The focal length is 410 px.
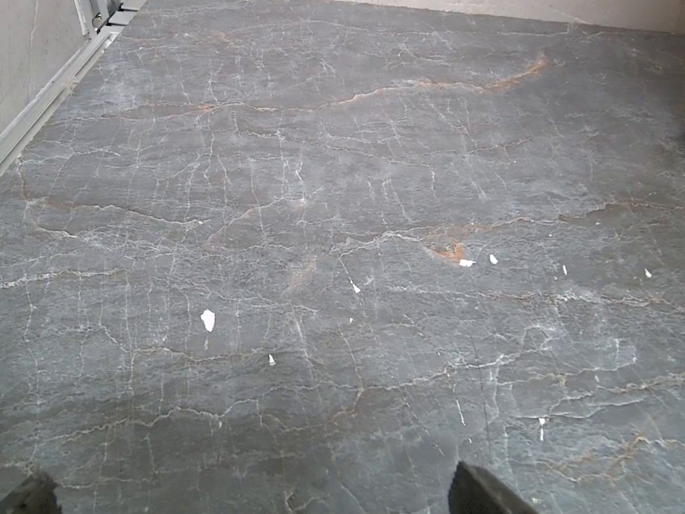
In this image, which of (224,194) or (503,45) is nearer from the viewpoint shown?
(224,194)

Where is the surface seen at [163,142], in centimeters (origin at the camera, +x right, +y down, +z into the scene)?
(-11.4, -6.8, 24.2)

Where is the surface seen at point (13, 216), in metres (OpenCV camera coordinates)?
(-0.179, -0.021, 0.191)

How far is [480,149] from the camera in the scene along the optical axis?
0.910 feet

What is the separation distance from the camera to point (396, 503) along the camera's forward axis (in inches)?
5.82

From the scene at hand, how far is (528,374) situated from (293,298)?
4.01 inches

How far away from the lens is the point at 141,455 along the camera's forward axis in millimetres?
139

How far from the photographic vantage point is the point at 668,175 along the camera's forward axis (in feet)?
0.935

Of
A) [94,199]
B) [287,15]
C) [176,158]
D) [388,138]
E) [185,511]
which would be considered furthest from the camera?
[287,15]

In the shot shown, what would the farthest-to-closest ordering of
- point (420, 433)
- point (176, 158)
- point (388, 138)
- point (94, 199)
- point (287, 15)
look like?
point (287, 15) > point (388, 138) > point (176, 158) > point (94, 199) > point (420, 433)

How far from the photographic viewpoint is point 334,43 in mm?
339

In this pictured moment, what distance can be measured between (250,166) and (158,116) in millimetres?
80

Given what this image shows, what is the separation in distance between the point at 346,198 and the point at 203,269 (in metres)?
0.090

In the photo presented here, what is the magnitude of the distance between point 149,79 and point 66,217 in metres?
0.134

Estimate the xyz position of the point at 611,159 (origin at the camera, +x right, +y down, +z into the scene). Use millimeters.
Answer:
(157, -55, 288)

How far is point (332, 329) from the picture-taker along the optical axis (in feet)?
0.604

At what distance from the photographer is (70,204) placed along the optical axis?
0.661ft

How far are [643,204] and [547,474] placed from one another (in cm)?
16.7

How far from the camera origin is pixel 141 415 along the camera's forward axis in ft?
0.480

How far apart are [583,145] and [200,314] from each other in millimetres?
256

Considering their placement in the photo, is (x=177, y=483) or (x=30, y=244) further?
(x=30, y=244)

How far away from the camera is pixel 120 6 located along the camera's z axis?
38.9 centimetres
